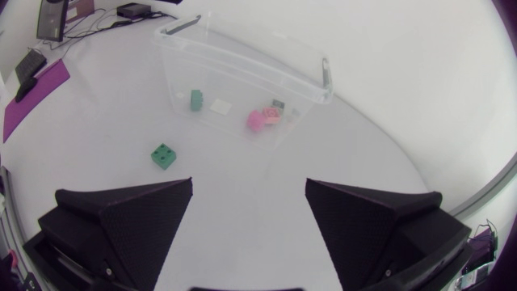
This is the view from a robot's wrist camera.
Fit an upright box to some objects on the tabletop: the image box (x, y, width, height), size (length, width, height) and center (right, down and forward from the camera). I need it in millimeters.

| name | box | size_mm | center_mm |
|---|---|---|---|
| green toy block | [151, 143, 25, 27] | [35, 33, 23] | [-158, 23, 278] |

